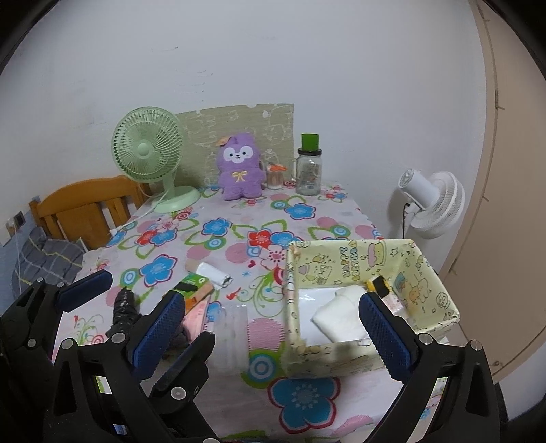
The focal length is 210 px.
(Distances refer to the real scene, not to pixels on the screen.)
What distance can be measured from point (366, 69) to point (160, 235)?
2.788ft

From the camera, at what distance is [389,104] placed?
1.915ft

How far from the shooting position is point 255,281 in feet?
1.157

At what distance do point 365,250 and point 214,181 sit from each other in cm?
61.2

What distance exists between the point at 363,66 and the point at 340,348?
2.672 feet

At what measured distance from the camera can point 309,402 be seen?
0.182 metres

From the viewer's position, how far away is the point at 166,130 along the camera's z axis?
0.434m

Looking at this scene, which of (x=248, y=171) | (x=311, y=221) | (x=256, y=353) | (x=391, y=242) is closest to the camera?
(x=256, y=353)

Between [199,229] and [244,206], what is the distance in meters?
0.151

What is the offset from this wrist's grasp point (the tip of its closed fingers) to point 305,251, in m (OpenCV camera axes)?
(0.045, -0.013, 0.149)

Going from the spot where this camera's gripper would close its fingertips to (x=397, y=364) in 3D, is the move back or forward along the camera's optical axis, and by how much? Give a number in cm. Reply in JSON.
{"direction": "back", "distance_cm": 6.9}

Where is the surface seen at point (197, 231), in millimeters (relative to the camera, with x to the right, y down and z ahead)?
(-179, -5, 489)

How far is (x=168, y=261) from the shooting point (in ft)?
1.312

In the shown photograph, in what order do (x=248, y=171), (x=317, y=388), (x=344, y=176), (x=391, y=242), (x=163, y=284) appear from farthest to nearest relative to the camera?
(x=344, y=176)
(x=248, y=171)
(x=163, y=284)
(x=391, y=242)
(x=317, y=388)

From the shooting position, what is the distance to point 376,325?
8.5cm

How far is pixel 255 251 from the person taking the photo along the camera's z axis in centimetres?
41.8

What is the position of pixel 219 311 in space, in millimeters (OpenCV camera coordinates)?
(-79, 119, 300)

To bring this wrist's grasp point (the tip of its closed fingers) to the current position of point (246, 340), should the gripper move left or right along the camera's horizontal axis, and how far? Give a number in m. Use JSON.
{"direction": "left", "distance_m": 0.035}

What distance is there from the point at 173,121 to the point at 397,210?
940 millimetres

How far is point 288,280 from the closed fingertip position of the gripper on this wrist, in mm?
94

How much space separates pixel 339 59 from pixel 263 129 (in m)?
0.380

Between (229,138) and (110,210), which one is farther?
(110,210)

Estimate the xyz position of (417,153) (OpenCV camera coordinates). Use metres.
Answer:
(0.620, -0.342, 0.685)

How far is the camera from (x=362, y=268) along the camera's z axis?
29.1 centimetres

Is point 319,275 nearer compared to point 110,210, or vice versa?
point 319,275

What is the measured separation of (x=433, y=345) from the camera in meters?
0.056

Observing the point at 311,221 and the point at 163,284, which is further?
the point at 311,221
